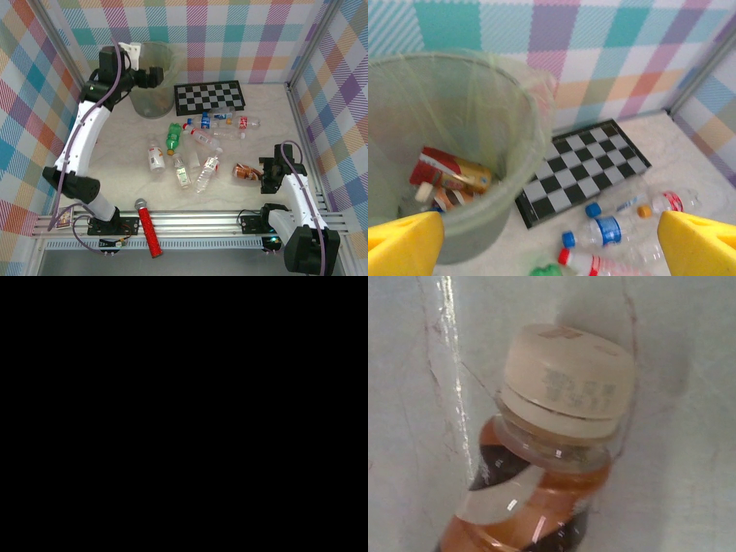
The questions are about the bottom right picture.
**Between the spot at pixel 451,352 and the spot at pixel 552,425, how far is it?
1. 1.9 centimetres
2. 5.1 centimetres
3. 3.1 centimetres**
2

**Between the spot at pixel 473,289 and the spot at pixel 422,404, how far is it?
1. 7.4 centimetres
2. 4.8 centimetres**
2

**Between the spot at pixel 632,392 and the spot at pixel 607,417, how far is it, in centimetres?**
2.0 centimetres.

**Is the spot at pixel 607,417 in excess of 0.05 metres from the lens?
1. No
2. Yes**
2

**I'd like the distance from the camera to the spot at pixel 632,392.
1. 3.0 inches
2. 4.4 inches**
2

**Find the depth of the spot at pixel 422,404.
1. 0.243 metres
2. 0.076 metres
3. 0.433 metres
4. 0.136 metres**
4

